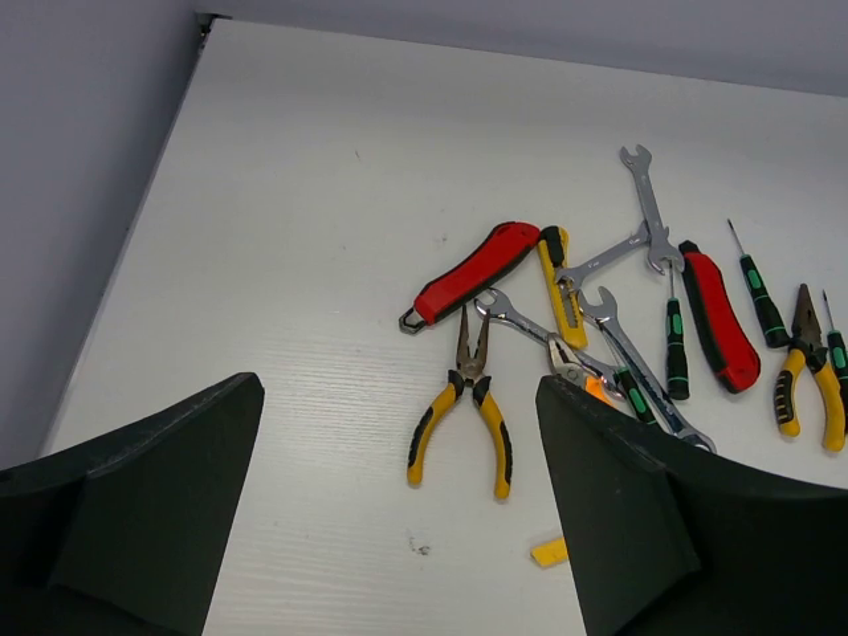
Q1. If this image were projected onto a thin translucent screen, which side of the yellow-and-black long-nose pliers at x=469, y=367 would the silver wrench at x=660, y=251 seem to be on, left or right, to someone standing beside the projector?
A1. right

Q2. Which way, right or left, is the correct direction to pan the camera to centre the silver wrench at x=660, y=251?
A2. right

